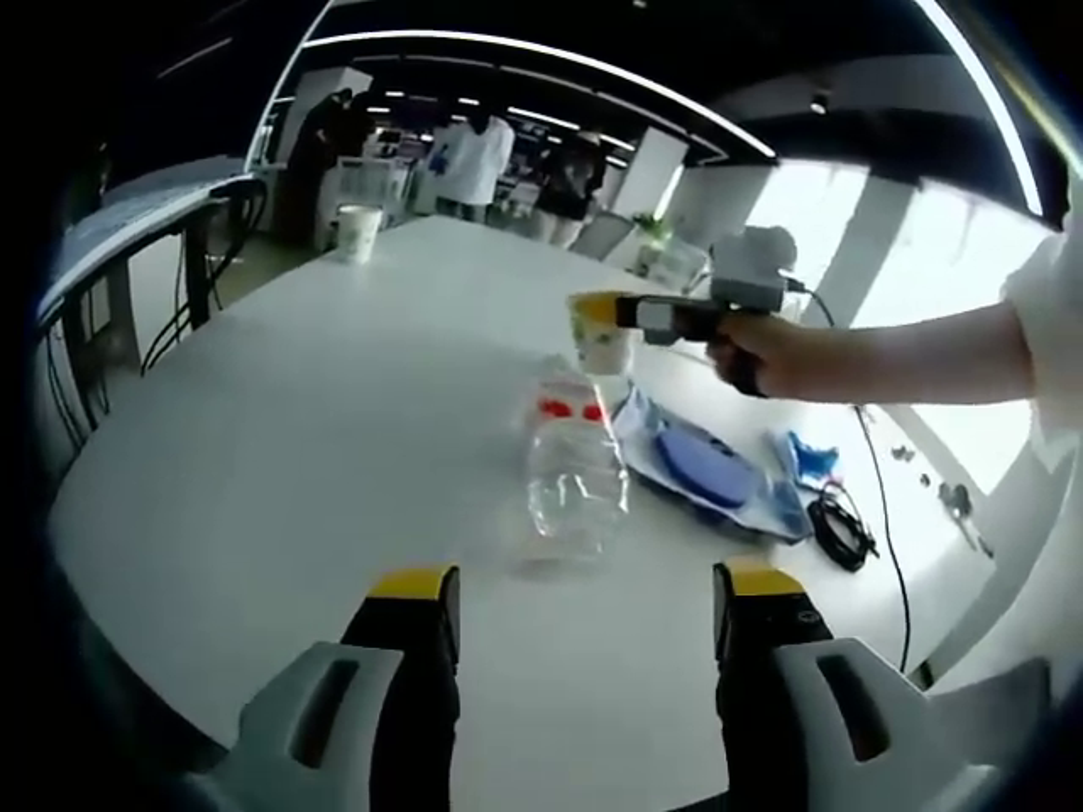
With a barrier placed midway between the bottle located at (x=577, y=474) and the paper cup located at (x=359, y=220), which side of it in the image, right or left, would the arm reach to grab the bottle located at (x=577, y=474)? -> right
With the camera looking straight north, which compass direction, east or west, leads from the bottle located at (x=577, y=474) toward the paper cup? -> west
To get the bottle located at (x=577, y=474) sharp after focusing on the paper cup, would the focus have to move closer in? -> yes
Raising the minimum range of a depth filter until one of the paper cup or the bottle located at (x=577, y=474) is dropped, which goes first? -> the bottle
